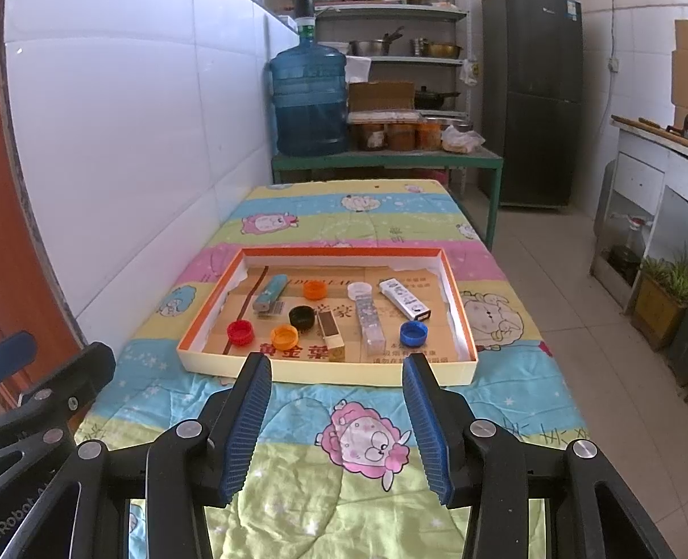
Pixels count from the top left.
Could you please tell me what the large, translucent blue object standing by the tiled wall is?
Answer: A water jug
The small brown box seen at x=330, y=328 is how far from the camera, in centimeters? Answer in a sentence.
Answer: I'd say 37.4 centimetres.
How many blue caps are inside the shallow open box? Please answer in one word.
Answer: One
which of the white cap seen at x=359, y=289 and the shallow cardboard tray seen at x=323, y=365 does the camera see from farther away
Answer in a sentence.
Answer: The white cap sits farther back.
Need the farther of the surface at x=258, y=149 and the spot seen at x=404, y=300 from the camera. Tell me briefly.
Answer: the surface at x=258, y=149
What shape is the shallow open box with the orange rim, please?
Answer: The shallow open box is rectangular.
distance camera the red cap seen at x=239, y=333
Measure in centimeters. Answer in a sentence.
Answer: The camera is 39.0 centimetres from the red cap seen at x=239, y=333.
